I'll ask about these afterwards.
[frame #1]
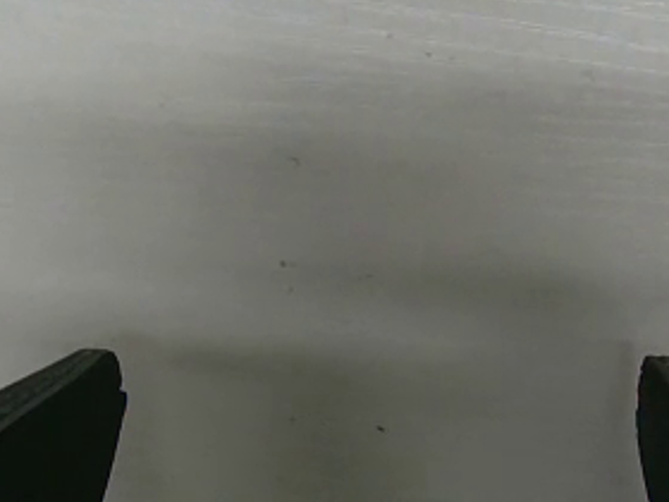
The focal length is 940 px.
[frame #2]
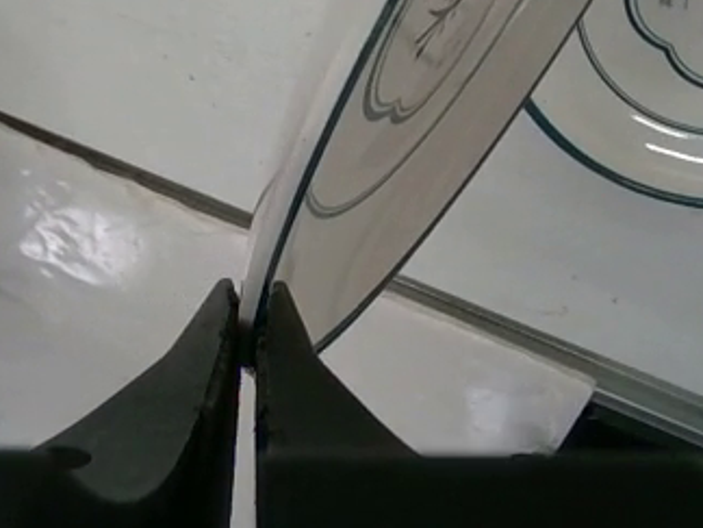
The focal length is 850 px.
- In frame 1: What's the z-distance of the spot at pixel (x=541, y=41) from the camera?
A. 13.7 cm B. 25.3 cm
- A
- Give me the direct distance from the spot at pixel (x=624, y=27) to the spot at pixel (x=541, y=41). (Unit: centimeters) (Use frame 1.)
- 1.2 cm
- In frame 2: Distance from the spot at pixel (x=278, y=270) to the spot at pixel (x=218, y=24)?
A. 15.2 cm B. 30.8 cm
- B
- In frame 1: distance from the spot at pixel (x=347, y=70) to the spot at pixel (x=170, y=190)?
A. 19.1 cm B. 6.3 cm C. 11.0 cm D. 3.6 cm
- D
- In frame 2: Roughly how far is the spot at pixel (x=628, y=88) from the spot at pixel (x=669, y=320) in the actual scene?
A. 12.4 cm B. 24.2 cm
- A
